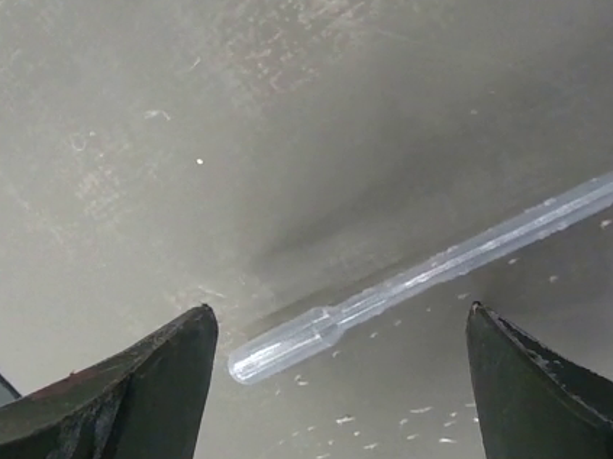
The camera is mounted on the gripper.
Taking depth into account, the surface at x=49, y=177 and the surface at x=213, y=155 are two inches apart.
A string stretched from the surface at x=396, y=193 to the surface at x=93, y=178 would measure three inches.
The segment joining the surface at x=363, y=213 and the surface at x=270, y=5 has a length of two inches.
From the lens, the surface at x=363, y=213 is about six inches away.
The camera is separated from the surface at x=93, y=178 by seven inches.
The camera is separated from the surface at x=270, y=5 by five inches.
